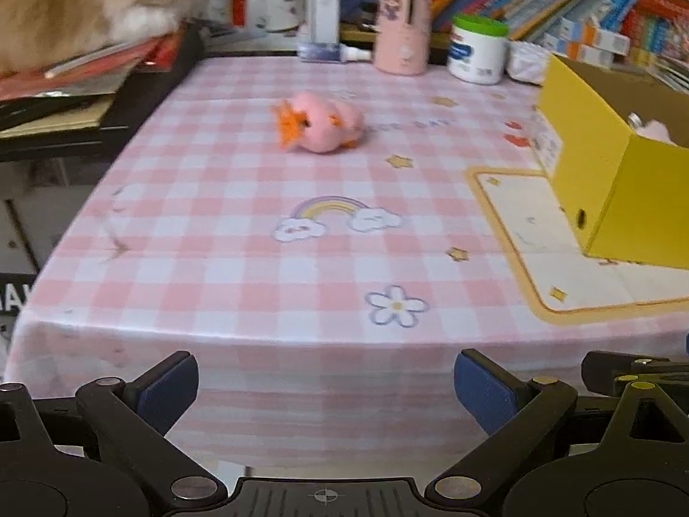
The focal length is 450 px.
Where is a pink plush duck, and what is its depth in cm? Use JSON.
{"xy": [324, 125], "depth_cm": 41.4}
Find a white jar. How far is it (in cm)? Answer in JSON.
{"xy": [475, 49], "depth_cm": 61.9}
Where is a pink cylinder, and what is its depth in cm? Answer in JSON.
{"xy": [400, 22], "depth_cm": 60.3}
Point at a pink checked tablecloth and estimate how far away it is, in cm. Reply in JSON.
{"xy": [229, 218], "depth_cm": 35.9}
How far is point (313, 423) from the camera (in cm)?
30.2
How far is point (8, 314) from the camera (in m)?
0.814
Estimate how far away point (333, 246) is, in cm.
33.7
